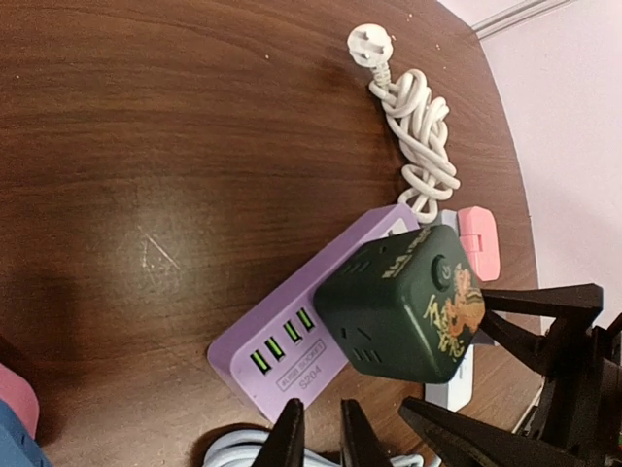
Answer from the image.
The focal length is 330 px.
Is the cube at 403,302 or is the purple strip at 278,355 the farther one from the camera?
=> purple strip
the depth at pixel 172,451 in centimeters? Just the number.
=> 13.3
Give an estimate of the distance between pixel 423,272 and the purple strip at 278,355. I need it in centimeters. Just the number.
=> 7.6
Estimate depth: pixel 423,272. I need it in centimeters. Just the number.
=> 12.2
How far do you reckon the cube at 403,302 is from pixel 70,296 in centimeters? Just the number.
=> 14.3
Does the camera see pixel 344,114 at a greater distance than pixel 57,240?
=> yes
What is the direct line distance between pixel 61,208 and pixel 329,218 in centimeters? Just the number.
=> 15.9
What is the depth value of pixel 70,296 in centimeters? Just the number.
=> 11.8
